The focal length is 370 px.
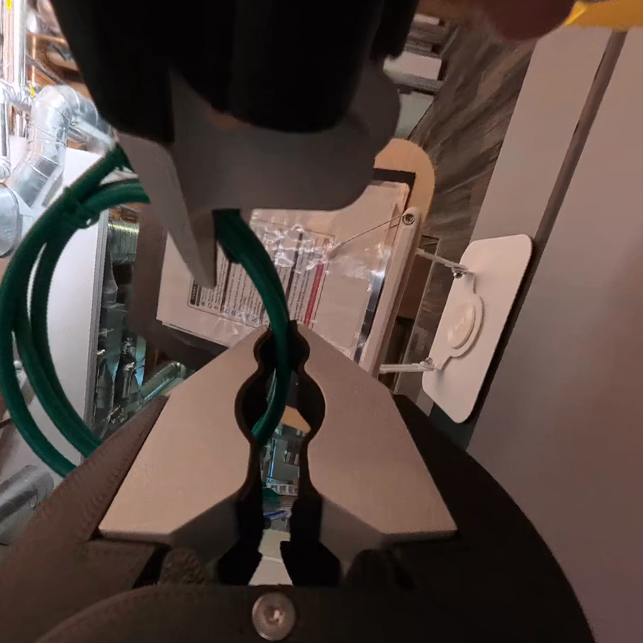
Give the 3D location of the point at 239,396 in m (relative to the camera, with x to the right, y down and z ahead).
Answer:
(-0.022, 0.020, 0.092)

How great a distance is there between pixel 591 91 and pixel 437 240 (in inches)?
100.86

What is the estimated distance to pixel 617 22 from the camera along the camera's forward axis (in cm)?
28.7

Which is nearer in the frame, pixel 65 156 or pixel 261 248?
pixel 261 248

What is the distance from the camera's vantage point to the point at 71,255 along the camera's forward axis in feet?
8.426

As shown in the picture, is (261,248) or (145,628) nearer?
(145,628)

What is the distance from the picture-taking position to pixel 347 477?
7.2cm

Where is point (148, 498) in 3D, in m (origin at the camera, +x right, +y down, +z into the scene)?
(-0.034, 0.034, 0.064)

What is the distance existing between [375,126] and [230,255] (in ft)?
0.214

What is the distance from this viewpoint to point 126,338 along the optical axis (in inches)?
165.08

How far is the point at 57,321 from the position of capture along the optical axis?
2631 millimetres

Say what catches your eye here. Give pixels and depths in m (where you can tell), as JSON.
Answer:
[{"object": "propped sign stand", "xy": [478, 324], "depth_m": 0.470}, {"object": "desk", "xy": [631, 348], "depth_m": 0.276}, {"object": "green cable", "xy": [10, 324]}]

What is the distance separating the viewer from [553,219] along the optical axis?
0.405 meters

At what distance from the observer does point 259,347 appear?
114 mm

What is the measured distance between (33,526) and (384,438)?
0.070 m

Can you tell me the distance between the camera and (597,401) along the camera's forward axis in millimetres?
288

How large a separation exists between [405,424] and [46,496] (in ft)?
12.439
